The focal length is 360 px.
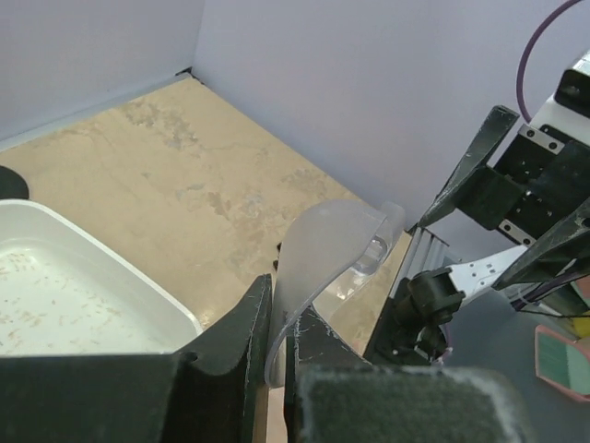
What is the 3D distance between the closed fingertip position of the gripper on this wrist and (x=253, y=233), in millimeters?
564

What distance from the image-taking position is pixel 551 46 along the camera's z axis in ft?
1.986

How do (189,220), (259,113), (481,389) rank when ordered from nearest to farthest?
(481,389) < (189,220) < (259,113)

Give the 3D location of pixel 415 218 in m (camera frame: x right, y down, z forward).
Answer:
(0.288, -0.016, 0.903)

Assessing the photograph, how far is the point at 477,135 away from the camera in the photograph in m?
0.307

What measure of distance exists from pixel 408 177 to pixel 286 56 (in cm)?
40.5

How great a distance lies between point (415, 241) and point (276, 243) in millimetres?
374

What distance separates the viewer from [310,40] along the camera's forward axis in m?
0.790

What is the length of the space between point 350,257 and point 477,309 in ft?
2.665

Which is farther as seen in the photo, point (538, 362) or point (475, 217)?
point (538, 362)

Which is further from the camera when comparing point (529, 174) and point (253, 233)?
point (253, 233)

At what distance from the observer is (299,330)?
0.090 m

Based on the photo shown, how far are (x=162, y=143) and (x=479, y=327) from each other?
791mm

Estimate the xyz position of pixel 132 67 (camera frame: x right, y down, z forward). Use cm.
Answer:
(-37.4, -34.7, 78.9)

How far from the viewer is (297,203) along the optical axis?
2.637 feet

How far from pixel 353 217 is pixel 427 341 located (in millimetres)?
621

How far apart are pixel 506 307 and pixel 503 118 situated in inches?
27.97

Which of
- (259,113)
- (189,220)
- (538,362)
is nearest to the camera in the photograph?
(189,220)

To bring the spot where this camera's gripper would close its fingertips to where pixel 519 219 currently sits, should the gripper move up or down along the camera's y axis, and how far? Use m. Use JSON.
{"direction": "up", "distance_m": 0.029}

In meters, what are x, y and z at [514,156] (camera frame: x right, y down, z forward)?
(0.189, -0.060, 0.315)

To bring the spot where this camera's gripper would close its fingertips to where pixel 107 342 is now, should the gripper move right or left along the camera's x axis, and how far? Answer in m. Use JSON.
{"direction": "left", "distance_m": 0.257}

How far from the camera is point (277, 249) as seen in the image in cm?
70.2

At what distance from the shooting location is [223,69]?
3.072 ft

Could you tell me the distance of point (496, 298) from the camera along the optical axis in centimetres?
86.4

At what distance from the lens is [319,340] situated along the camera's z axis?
0.083 meters

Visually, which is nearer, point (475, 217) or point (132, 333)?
point (475, 217)

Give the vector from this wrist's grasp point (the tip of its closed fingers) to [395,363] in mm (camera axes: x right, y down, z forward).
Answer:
(17, -12, -115)
